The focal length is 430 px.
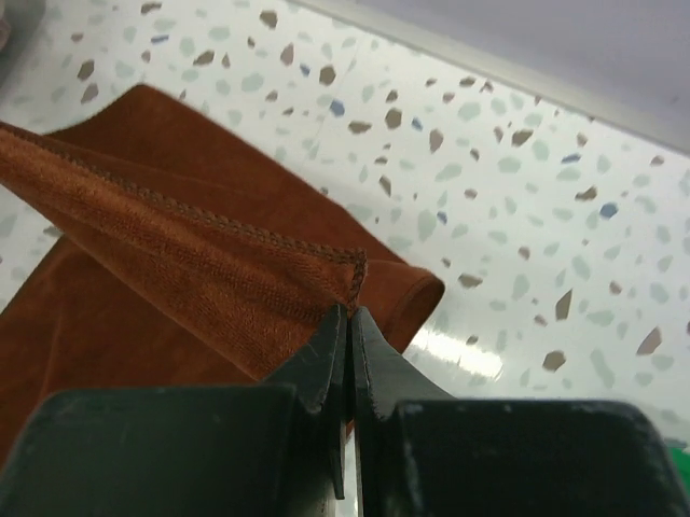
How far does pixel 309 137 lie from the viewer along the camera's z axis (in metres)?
0.36

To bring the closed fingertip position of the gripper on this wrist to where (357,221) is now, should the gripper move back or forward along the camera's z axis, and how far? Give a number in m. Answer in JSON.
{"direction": "forward", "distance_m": 0.202}

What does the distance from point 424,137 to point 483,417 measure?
35.6cm

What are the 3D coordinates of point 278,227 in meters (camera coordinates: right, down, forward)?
(-0.059, -0.030, 0.337)

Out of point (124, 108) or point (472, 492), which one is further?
point (124, 108)

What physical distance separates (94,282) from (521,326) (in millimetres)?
346

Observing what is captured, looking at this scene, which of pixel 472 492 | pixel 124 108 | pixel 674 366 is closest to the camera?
pixel 472 492

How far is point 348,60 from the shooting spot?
1.227ft

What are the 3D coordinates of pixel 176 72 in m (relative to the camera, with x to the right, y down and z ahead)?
(-0.157, -0.170, 0.372)

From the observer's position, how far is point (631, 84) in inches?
14.37

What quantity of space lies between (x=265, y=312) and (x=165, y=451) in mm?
134

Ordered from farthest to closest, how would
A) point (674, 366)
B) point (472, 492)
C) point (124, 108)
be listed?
point (124, 108) > point (674, 366) > point (472, 492)

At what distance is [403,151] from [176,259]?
24.1 centimetres

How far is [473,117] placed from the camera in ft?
1.20

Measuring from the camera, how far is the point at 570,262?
0.35 m

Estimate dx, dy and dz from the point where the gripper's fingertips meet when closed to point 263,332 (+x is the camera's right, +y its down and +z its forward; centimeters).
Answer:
(-3.3, 0.8, 1.4)

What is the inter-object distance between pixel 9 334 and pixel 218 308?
27.9cm

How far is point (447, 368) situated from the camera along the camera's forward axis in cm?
33.5

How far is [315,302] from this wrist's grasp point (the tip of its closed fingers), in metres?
0.01

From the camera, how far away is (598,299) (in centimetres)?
34.3

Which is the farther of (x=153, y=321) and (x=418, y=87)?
(x=418, y=87)

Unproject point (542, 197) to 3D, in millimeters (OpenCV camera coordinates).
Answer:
(159, -57, 356)

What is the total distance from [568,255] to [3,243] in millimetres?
469

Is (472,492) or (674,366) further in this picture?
(674,366)

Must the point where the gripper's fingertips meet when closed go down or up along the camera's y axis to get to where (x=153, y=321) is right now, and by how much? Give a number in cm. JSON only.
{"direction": "down", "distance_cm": 2.7}

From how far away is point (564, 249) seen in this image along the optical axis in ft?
1.15

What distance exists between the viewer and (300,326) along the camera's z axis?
15.8 cm
